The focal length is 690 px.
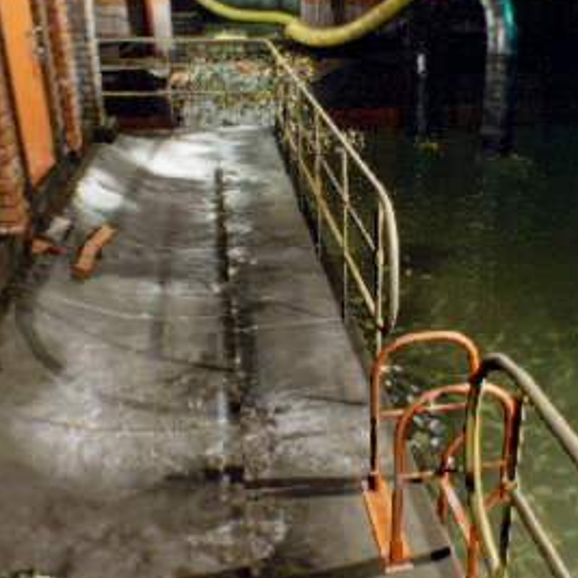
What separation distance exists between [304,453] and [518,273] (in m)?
14.2

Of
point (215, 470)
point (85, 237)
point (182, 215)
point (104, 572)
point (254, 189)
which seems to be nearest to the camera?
point (104, 572)

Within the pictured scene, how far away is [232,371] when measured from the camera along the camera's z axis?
4219 millimetres

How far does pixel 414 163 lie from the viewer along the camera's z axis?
15159 mm

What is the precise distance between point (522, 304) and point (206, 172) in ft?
33.6

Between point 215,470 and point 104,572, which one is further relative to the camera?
point 215,470

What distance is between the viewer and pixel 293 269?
18.9ft

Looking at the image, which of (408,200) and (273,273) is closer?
(273,273)

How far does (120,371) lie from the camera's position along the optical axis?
4.16 metres

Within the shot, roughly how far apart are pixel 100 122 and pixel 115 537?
19.5ft

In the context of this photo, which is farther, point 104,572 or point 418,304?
point 418,304

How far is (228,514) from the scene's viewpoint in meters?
3.17

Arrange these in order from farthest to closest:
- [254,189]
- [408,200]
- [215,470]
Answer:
[408,200], [254,189], [215,470]

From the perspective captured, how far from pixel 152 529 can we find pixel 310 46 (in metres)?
15.6

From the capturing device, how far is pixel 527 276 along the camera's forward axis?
16.6m

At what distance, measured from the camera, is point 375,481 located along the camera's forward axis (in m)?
3.33

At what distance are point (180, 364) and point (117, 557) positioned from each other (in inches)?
58.1

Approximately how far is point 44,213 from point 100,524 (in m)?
3.19

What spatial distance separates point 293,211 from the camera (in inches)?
279

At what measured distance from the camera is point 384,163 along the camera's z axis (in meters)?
16.1

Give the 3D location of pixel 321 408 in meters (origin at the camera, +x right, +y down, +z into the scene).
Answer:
(0.21, 0.67, 4.01)

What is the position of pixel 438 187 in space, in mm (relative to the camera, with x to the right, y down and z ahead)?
(3442, -2330, 15296)

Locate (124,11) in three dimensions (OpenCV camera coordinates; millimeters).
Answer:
(-3693, -6426, 16231)
